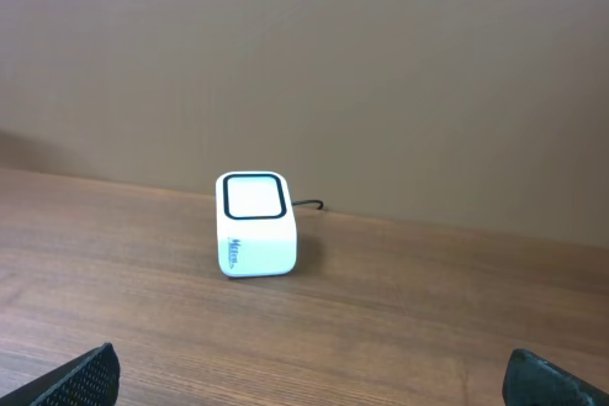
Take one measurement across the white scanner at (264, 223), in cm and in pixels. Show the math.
Actual size ≈ 8.6 cm
Edge pixels: (217, 225), (294, 222)
Size in the image = sqrt((294 - 217)^2 + (225 - 222)^2) = 77 px
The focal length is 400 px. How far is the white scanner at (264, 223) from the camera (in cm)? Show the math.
Depth = focal length * actual size / size in the image = 400 * 8.6 / 77 = 44.7 cm
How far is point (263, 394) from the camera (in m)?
0.314
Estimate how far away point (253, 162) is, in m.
0.640
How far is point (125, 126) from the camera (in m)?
0.661
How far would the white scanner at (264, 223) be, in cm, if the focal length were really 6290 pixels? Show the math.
Depth = focal length * actual size / size in the image = 6290 * 8.6 / 77 = 702.5 cm
